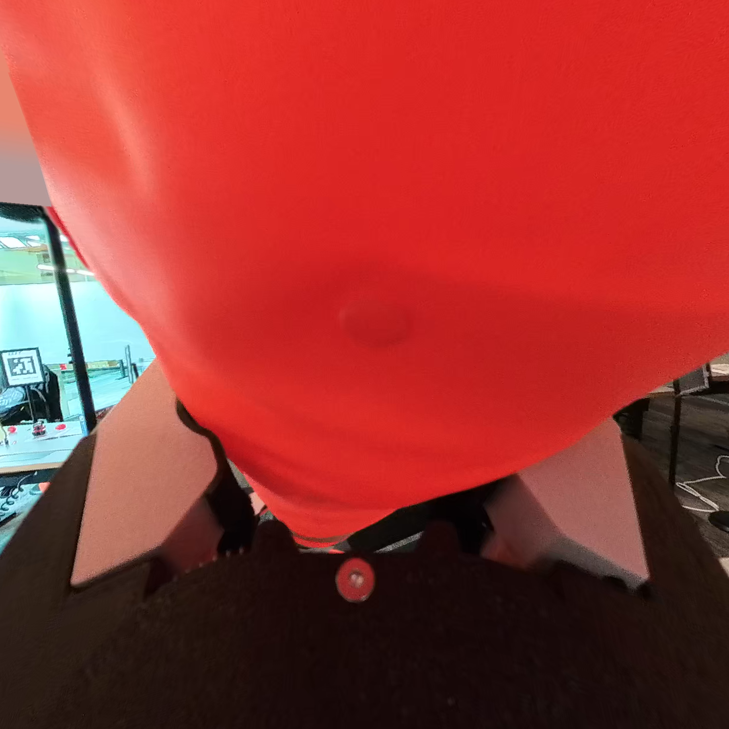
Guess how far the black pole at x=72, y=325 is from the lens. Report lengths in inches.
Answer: That's 60.2 inches.
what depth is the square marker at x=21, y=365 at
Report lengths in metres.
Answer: Roughly 2.591 metres from the viewpoint.
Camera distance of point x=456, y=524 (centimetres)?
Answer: Its depth is about 8.9 centimetres.
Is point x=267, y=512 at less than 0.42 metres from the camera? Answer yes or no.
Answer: Yes.
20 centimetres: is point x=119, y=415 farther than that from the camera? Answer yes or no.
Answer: No.
